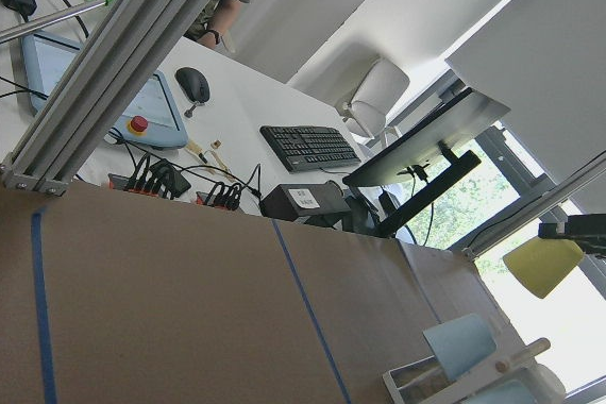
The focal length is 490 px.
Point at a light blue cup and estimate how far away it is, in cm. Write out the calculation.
Location: (460, 342)
Endpoints: (436, 357), (488, 327)
Span in the image = √((488 - 436)² + (357 - 327)²) = 60 px
Physical span ≈ 8.5 cm
Distance from the camera = focal length · physical span / span in the image = 490 · 8.5 / 60 = 69.4 cm
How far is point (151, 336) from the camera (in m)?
0.520
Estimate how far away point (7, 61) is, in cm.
80.3
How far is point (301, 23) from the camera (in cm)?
247.6
